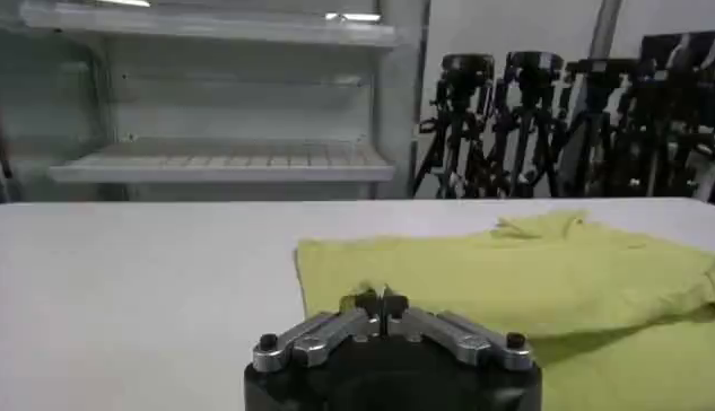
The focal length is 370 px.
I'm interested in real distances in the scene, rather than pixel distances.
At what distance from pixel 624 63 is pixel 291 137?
3.799 feet

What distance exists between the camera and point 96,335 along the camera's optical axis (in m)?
0.285

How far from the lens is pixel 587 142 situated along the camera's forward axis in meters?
1.334

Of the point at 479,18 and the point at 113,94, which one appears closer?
the point at 113,94

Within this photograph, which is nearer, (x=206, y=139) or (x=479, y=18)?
(x=206, y=139)

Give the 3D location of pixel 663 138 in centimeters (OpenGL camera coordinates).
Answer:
(109.2, 24.0, -132.0)

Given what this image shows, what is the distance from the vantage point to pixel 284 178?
40.72 inches

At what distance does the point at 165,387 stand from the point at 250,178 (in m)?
0.817

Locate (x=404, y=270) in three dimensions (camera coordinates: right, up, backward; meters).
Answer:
(0.050, -0.069, -0.396)

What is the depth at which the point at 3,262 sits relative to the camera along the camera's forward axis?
14.98 inches

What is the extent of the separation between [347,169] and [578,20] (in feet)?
4.539

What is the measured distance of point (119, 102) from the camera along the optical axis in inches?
48.83

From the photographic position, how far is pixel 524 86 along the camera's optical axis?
128.3 cm

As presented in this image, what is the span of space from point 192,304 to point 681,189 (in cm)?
160.8

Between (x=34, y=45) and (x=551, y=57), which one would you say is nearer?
(x=34, y=45)

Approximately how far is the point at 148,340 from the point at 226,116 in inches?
45.35

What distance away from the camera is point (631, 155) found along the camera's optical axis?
52.46 inches

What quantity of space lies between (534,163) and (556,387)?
1.372 metres

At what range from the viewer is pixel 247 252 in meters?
0.426

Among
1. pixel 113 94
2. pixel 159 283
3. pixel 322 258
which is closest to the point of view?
pixel 159 283

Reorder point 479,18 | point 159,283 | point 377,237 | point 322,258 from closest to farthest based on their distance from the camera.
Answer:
point 159,283, point 322,258, point 377,237, point 479,18

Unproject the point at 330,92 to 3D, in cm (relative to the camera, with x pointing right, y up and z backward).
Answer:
(-9.8, 40.9, -134.8)

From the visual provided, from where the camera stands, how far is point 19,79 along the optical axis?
86.8 cm
